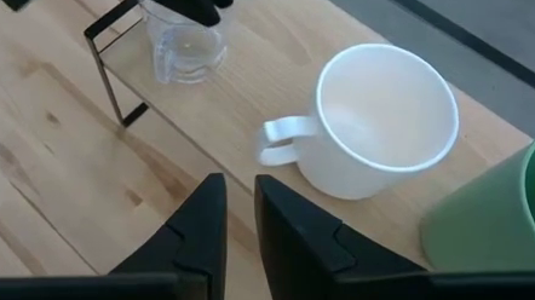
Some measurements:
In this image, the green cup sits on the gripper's right.
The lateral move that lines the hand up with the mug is 0.109 meters to the right.
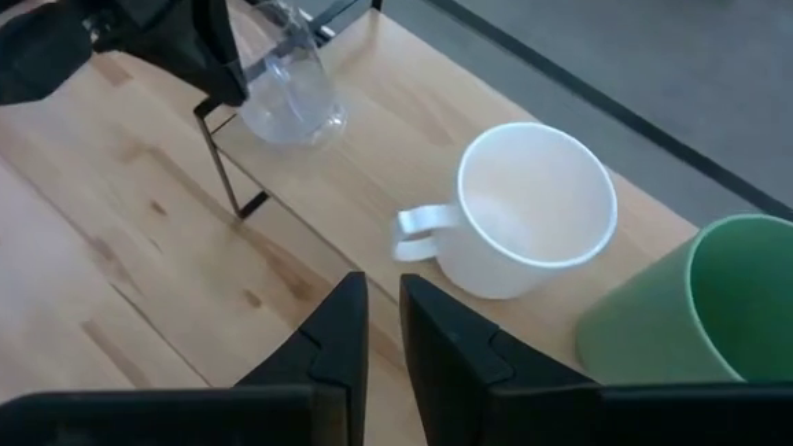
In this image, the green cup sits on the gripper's right.
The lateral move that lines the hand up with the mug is 0.101 meters to the right.
